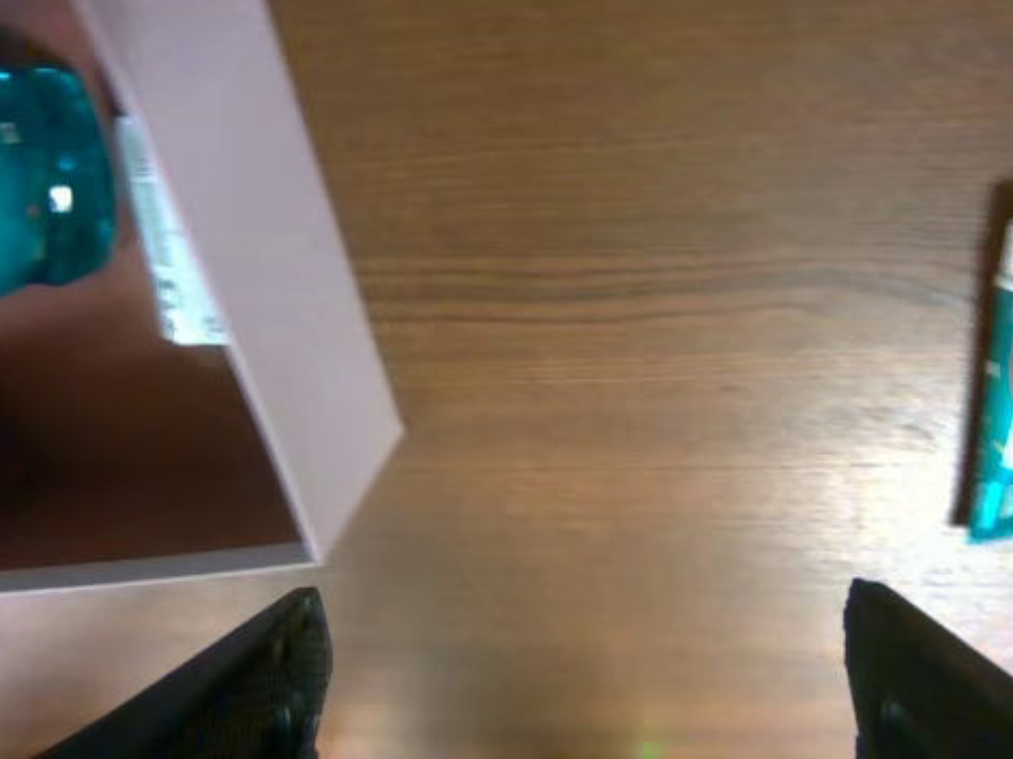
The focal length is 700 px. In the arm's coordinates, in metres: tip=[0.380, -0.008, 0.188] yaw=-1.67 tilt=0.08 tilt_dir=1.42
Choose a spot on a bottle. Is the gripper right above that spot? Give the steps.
Bottle: at (1, 170)
Where the gripper would land: (610, 254)
Error right in the picture ≈ -0.202 m
Error up in the picture ≈ 0.036 m
Picture right, in the arm's axes = (cos(yaw), sin(yaw)) = (cos(-1.67), sin(-1.67)) = (-0.099, -0.995)
Picture up, in the arm's axes = (-sin(yaw), cos(yaw)) = (0.995, -0.099)
Move = error right × picture right + error up × picture up = -0.202 × (-0.099, -0.995) + 0.036 × (0.995, -0.099) = (0.056, 0.197) m
New position = tip + move = (0.380, -0.008) + (0.056, 0.197) = (0.436, 0.189) m
Length of the move = √(0.056² + 0.197²) = 0.205 m
Lined up (within 0.02 m)? 0.205 ≥ 0.02, so no
